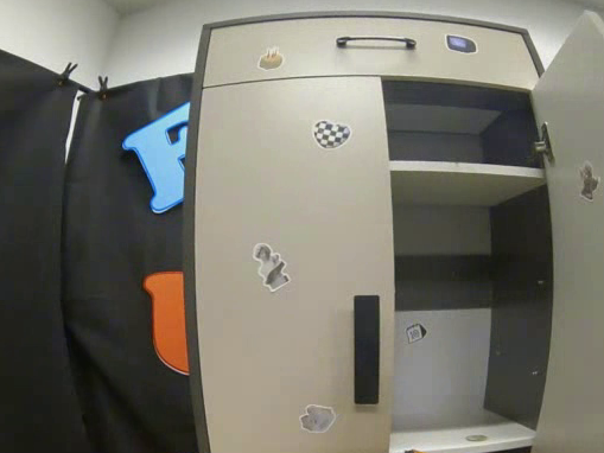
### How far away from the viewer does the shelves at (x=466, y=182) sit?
Approximately 51.0 cm.

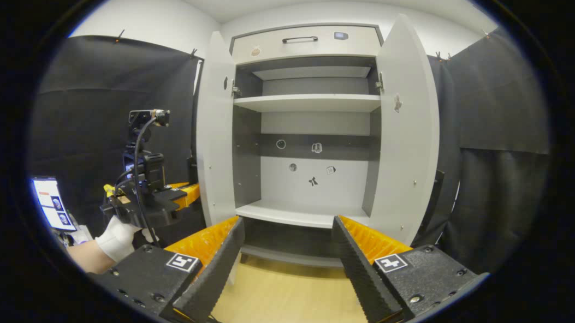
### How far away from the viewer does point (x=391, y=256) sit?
Approximately 7.3 cm.

